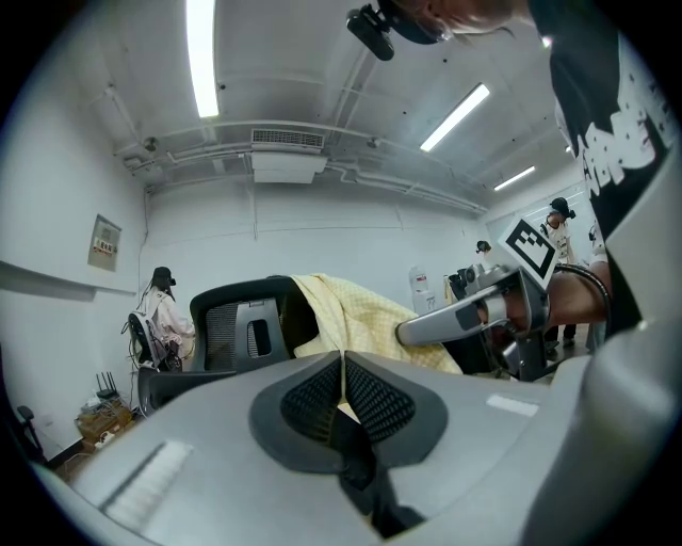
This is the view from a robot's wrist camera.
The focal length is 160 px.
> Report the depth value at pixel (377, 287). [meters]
Approx. 2.58 metres
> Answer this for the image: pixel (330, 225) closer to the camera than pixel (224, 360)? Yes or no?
No
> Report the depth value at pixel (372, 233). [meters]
Approx. 2.76 metres
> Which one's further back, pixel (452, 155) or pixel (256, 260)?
Pixel (452, 155)
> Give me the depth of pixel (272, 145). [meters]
Approx. 1.57 metres
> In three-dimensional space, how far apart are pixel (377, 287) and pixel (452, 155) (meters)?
Approx. 3.56 metres
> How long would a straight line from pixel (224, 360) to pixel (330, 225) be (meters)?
Approx. 2.44 metres
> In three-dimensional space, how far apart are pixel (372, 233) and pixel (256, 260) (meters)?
Approx. 1.92 metres
